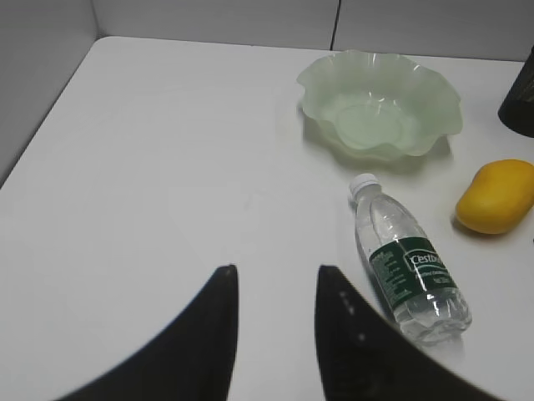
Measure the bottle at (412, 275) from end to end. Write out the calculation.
Real size ~ 17.8 cm
Edges: (361, 175), (445, 339)
Apparent size = sqrt((445 - 361)**2 + (339 - 175)**2) = 184 px
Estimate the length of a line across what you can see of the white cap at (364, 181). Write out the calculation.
Real size ~ 3.1 cm
Edges: (350, 190), (375, 176)
Apparent size = sqrt((375 - 350)**2 + (190 - 176)**2) = 29 px
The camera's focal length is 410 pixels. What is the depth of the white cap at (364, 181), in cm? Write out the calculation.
Depth = focal length * real size / apparent size = 410 * 3.1 / 29 = 43.8 cm
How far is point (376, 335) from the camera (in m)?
0.081
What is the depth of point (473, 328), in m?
0.373
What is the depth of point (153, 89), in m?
0.592
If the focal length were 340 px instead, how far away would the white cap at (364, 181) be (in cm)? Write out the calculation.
Depth = focal length * real size / apparent size = 340 * 3.1 / 29 = 36.3 cm
